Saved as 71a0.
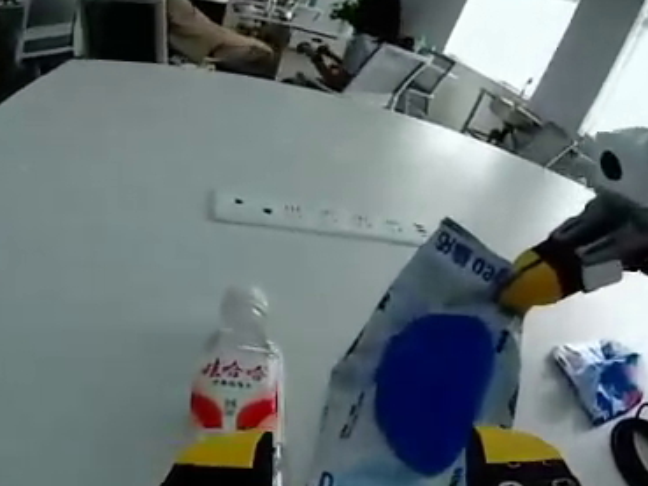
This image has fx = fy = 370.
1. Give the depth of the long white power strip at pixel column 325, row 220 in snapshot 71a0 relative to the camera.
16.6 inches
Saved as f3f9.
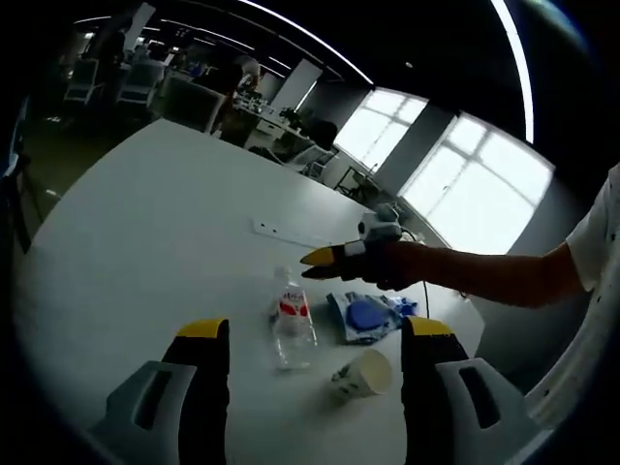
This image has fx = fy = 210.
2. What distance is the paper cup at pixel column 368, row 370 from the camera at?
8.8 inches
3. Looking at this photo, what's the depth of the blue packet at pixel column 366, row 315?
16.6 inches
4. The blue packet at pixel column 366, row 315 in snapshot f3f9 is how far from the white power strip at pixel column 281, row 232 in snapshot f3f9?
11.4 inches
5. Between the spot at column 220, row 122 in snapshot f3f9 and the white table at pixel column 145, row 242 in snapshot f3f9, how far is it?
57.0 inches
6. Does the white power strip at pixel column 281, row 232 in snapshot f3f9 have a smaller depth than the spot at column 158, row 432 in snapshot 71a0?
no
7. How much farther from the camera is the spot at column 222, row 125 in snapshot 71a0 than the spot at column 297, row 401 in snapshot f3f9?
13.9 inches
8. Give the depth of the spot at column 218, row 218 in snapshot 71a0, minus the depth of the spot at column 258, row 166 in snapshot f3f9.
-17.5 inches
